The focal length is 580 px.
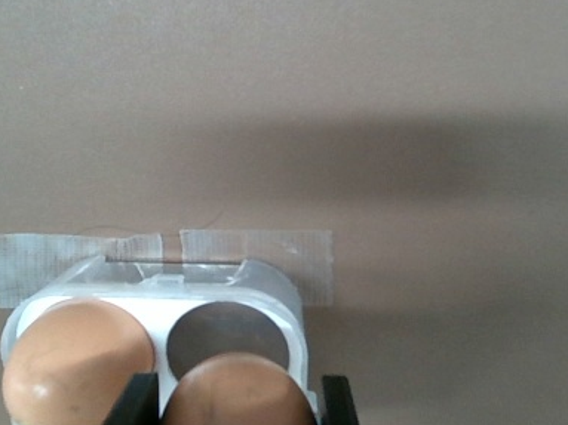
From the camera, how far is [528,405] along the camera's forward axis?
229mm

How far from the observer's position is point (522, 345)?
0.223 metres

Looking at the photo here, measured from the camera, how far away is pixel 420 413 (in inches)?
9.15

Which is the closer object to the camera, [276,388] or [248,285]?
[276,388]

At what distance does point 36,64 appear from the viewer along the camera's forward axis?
0.200m

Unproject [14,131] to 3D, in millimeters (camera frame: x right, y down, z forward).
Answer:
(-99, -30, 207)

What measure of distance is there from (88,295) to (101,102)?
0.068m

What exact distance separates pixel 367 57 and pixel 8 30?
0.126 metres

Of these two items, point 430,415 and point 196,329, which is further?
point 430,415

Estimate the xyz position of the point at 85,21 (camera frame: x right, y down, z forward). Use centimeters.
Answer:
(-6.9, -6.6, 19.6)

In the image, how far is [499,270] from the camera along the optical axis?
215 mm

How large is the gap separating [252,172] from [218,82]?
3.4cm

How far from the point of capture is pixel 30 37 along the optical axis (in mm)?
198

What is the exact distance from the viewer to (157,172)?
210 millimetres

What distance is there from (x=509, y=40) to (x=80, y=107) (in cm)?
15.1

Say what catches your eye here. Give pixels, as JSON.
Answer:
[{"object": "clear-plastic box", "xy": [276, 292]}]

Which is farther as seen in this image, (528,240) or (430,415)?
(430,415)

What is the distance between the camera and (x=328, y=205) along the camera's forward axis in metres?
0.211
